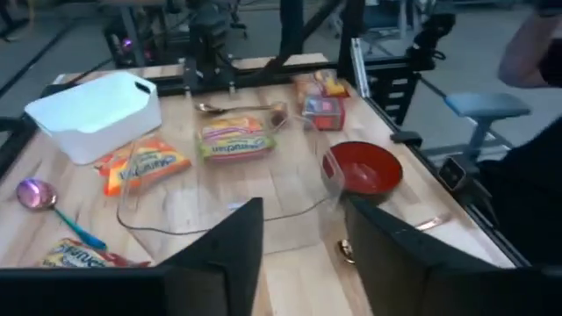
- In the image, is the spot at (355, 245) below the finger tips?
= Yes
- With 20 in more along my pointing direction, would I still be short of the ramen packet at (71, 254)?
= No
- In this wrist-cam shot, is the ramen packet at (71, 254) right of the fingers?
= No
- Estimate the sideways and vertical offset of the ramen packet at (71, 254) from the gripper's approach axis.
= Left: 10.1 in, then down: 6.3 in
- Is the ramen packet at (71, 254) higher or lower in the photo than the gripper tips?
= Lower
